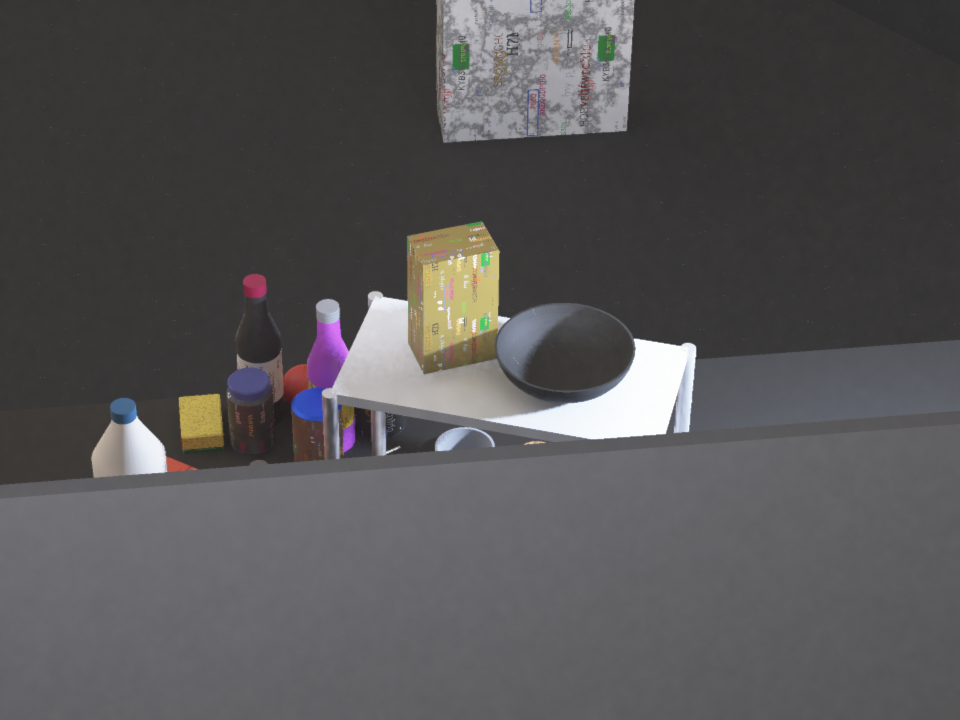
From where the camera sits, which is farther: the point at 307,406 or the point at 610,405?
the point at 307,406

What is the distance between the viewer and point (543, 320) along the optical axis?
2.891 meters

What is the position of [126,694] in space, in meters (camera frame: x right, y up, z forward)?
(-0.373, -0.353, 2.497)

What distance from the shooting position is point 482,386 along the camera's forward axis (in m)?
2.843

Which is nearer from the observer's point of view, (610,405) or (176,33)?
(610,405)

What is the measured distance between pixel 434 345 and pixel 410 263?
104mm

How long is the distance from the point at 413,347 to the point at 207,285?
1830mm

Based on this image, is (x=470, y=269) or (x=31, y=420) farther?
(x=31, y=420)

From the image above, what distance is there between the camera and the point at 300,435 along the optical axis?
3.092 meters

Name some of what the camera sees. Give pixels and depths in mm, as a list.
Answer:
- bottle (261,340): 3141 mm
- box (452,297): 2798 mm

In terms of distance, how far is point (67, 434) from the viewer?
321.9 cm

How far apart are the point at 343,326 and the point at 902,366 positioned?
1483 millimetres

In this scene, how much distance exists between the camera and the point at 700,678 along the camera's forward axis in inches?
102.18

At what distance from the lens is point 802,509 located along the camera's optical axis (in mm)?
2449

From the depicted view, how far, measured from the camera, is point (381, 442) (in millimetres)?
3123

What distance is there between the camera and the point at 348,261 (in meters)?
4.713

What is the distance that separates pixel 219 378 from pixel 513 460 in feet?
7.028

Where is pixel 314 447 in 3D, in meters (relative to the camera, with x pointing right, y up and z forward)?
(-0.217, -0.115, 3.096)
